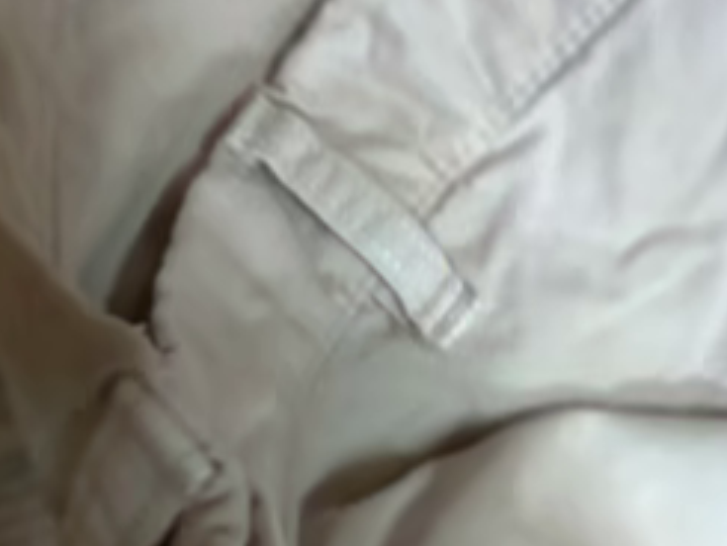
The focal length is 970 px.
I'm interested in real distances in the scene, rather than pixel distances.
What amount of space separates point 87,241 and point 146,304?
0.02 m

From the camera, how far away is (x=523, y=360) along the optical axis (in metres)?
0.20

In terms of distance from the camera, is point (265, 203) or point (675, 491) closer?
point (265, 203)

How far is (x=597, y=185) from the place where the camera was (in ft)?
0.65

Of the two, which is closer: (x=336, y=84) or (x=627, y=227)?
(x=336, y=84)

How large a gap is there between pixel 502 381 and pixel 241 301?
58 mm

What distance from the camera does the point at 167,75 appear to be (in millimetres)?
173

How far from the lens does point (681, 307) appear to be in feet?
0.69

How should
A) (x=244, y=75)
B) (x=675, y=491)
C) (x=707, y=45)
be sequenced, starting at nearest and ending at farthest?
(x=244, y=75), (x=707, y=45), (x=675, y=491)

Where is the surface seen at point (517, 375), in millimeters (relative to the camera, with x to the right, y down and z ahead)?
(31, 21, 203)

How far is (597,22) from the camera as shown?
0.19 meters

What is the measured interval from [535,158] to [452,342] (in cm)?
3.9

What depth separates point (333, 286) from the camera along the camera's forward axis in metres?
0.19

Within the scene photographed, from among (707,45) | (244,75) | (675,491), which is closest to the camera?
(244,75)

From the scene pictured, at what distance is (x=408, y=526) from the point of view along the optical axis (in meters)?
0.20

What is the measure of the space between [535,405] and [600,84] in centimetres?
6.5

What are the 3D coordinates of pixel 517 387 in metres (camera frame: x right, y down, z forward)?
(0.031, 0.024, 0.204)

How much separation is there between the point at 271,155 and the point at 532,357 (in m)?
0.07

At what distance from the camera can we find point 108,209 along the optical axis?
175mm

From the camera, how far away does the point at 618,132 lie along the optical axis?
19.7cm

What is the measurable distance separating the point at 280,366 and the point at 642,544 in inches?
3.69

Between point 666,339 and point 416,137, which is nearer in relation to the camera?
point 416,137

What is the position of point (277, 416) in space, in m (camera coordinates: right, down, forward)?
(-0.017, 0.029, 0.190)
